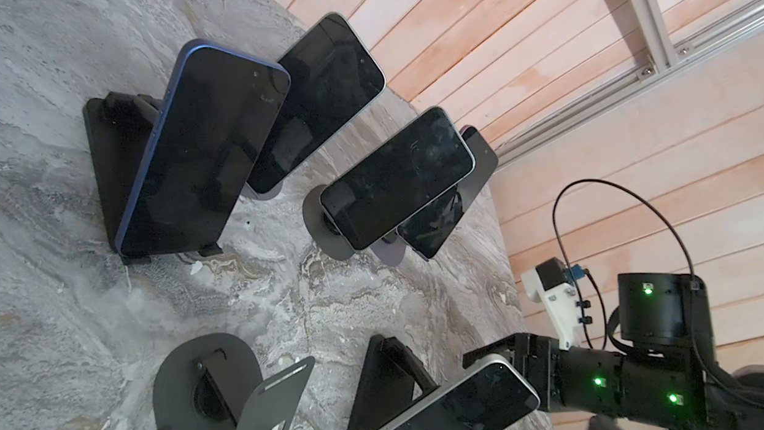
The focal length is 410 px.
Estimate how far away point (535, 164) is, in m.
0.91
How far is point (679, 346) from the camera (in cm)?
34.8
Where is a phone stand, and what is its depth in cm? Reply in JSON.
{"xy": [208, 410], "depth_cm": 29.0}
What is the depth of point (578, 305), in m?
0.45
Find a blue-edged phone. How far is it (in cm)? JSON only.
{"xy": [224, 95], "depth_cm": 24.2}
